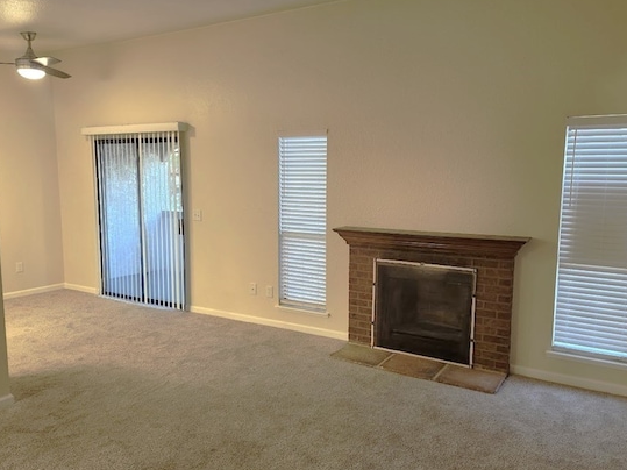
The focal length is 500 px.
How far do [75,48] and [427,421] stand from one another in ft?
18.8

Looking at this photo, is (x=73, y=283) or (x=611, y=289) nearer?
(x=611, y=289)

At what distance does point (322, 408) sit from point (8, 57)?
5.60 m

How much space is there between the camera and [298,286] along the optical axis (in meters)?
4.87

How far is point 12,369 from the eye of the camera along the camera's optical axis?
12.8 ft

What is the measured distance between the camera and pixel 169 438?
9.38ft

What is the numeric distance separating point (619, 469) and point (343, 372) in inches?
74.1

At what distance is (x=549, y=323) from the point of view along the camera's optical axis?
3641 millimetres

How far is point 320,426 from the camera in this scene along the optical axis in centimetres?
298

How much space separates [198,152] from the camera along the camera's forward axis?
5.33 m

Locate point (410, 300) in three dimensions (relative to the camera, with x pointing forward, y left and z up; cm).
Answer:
(418, -81, -55)

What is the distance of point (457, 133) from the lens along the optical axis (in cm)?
390

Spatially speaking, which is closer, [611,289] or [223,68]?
[611,289]

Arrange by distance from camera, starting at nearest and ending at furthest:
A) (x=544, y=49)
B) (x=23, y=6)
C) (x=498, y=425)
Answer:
(x=498, y=425) → (x=544, y=49) → (x=23, y=6)

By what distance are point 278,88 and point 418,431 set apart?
10.6 feet

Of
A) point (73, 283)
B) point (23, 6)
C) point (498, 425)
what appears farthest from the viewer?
point (73, 283)

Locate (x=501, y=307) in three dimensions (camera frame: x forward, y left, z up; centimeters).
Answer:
(376, -143, -55)

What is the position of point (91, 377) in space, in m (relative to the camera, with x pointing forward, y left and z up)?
(3.74, 1.64, -1.06)

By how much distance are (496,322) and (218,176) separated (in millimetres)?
3040

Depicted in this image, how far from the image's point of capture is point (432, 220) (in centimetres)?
407

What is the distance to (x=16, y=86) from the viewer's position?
6.16 m

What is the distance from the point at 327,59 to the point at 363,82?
41cm

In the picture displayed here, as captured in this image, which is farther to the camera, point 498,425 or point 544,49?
point 544,49
